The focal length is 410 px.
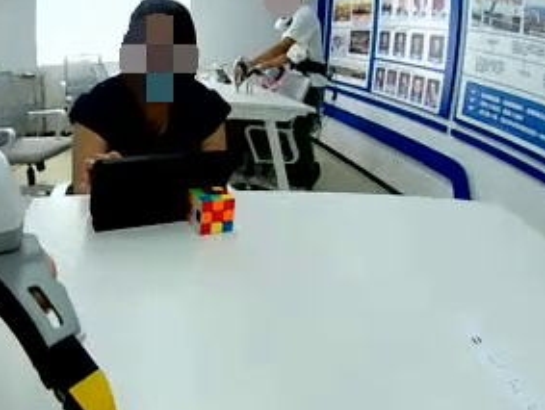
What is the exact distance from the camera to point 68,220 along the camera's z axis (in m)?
0.601

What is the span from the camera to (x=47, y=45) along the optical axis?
3759mm

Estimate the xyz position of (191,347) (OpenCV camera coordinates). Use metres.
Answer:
(-0.077, 0.139, 0.373)

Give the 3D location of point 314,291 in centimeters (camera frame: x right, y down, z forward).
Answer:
(5.5, 10.6, 50.0)

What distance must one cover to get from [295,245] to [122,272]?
10.29 inches

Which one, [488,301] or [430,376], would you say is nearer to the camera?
[430,376]

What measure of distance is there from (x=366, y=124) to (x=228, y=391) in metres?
3.701

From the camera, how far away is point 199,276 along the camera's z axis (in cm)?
49.8

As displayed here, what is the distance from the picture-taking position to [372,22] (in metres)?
3.508

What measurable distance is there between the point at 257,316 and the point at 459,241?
19.35 inches

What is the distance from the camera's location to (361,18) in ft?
12.039

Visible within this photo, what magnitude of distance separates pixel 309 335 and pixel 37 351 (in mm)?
305

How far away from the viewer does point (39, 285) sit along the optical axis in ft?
0.578

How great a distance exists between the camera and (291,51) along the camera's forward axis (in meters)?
2.588

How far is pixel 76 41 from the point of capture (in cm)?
385.9

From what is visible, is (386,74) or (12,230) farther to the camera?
(386,74)

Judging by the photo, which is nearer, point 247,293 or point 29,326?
point 29,326

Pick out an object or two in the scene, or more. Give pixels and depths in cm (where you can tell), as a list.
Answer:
- person [158, 102]
- laptop [141, 189]: 58.0 cm
- big white worktop [386, 314]: 47.6 cm
